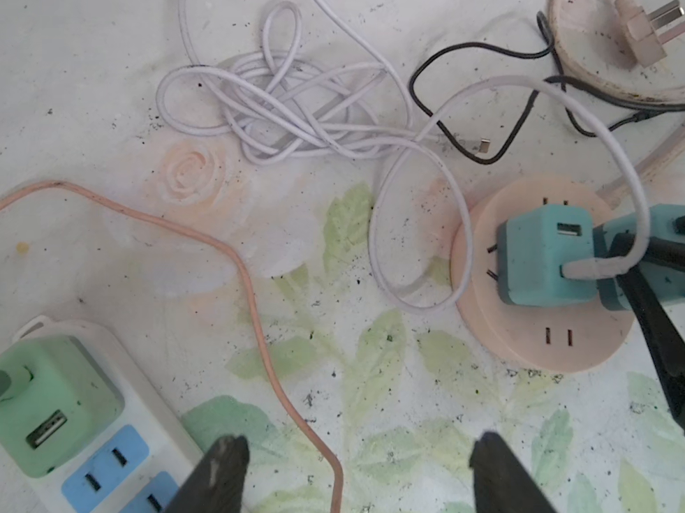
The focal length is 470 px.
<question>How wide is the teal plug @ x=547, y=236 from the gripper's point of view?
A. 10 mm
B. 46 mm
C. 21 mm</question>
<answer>B.</answer>
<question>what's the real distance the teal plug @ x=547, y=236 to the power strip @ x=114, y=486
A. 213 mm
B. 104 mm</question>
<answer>A.</answer>
